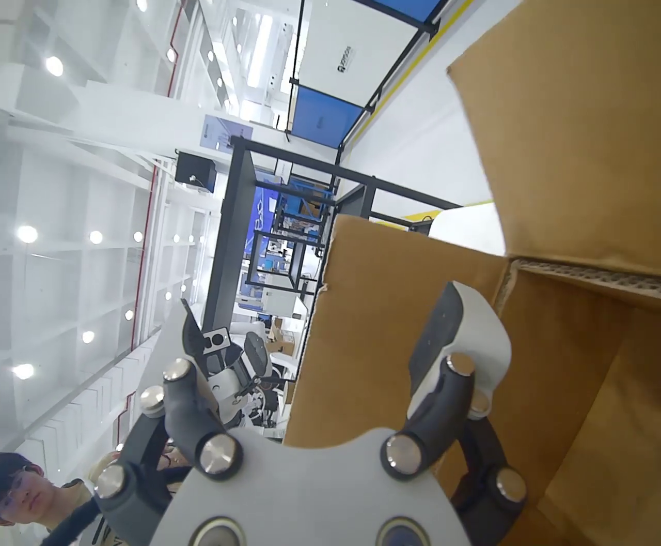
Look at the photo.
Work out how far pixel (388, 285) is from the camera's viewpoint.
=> 6.7 in
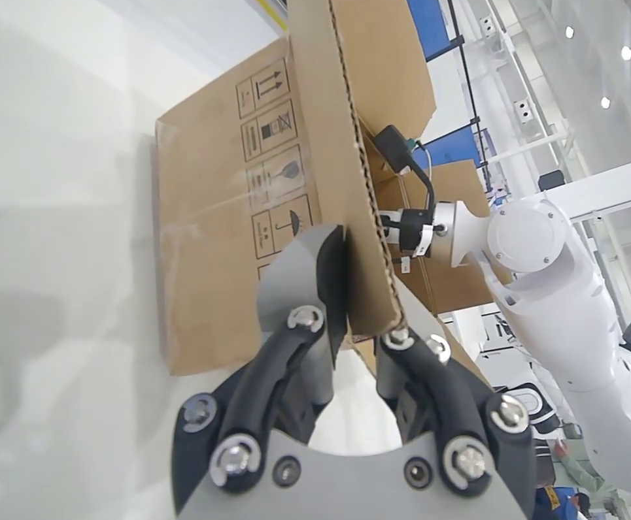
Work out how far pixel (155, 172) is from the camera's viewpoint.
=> 12.5 in
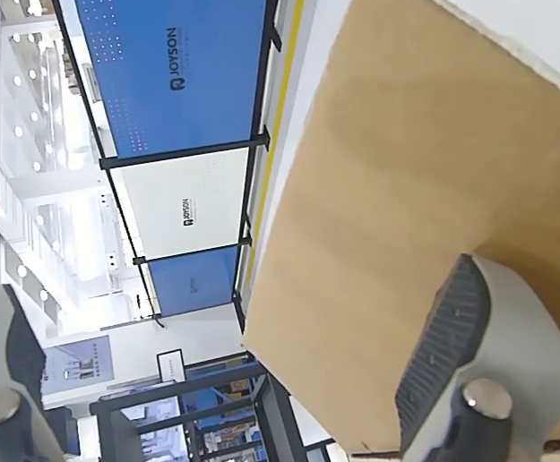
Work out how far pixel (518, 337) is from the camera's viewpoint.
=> 3.1 in
